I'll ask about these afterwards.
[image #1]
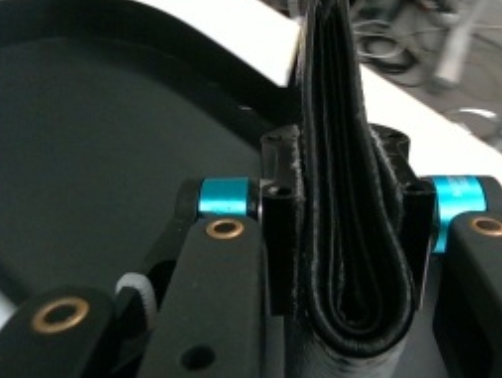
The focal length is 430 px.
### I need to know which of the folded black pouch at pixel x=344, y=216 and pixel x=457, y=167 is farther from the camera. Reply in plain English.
Pixel x=457, y=167 sits farther back.

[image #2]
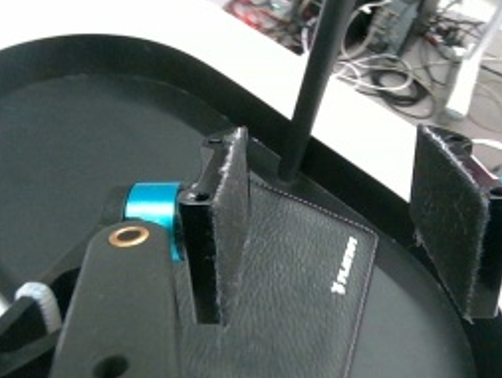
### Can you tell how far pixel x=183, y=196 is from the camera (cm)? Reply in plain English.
About 8.7 centimetres from the camera.

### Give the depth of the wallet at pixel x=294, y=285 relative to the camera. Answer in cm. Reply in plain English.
Roughly 19.3 centimetres from the viewpoint.

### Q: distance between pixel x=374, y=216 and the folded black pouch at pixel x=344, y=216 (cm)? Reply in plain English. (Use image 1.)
The distance is about 0.6 centimetres.

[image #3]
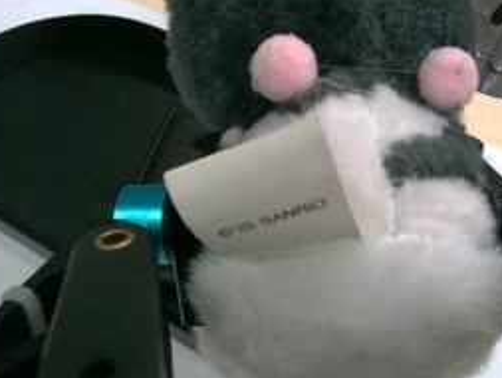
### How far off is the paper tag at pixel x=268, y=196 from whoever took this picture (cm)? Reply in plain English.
Estimated at 7.5 centimetres.

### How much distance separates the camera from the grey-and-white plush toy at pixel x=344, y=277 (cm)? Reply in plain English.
7.3 centimetres from the camera.

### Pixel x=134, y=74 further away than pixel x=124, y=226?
yes

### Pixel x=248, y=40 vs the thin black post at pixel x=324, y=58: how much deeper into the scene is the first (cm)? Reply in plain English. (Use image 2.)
15.3 centimetres behind.

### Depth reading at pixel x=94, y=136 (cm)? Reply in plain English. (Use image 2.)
Maybe 24.8 centimetres.

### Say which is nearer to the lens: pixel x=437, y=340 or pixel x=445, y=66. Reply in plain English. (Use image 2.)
It's pixel x=437, y=340.

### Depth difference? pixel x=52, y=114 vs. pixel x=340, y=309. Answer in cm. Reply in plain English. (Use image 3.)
The gap is 21.4 centimetres.

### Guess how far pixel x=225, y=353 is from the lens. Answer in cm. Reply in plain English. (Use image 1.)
Somewhere near 5.3 centimetres.

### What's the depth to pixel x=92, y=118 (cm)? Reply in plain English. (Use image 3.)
Maybe 28.5 centimetres.

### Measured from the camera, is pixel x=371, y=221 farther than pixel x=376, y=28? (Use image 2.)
no

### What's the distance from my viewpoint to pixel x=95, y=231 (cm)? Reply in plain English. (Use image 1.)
It's 19.6 centimetres away.

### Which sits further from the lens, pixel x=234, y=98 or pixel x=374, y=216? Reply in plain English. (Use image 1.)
Probably pixel x=234, y=98.

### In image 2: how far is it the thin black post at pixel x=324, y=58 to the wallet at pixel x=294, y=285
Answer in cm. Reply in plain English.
Best guess: 10.1 centimetres.

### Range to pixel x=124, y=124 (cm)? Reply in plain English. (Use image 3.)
Approximately 28.3 centimetres.

